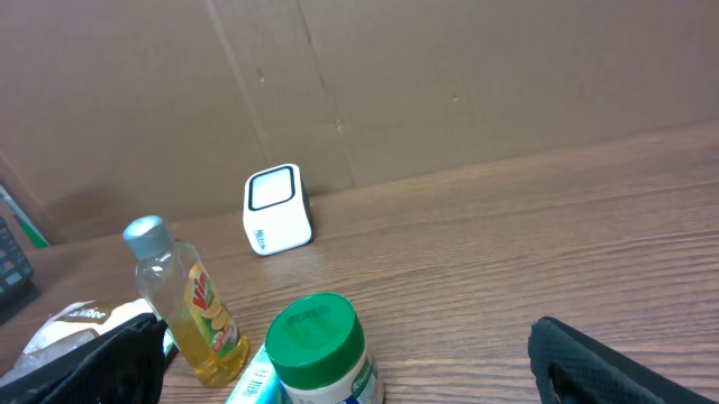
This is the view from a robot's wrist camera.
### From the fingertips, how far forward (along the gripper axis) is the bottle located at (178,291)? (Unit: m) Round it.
0.17 meters

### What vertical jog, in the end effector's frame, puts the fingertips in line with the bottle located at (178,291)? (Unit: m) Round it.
0.12 meters down

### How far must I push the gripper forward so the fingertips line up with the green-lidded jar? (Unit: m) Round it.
0.10 meters

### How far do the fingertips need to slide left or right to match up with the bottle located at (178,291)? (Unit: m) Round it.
0.15 meters left

